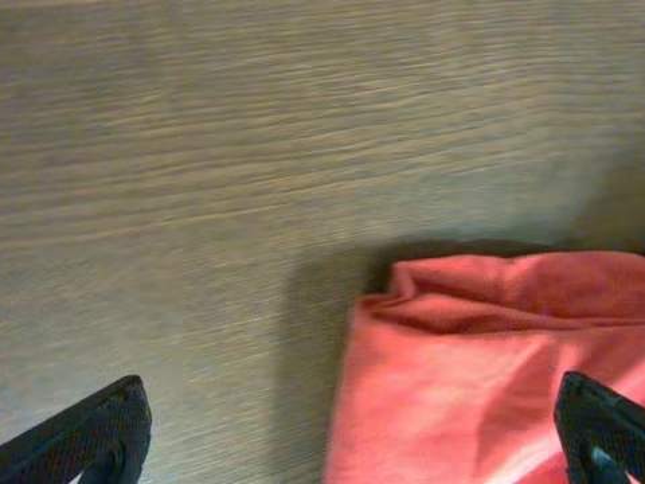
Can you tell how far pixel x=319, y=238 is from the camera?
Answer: Around 22.2 centimeters.
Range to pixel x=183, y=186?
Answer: I'd say 21.3 centimeters.
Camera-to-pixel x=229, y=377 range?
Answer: About 22.2 centimeters.
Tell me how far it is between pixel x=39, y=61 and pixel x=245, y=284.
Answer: That's roughly 13.5 centimeters.
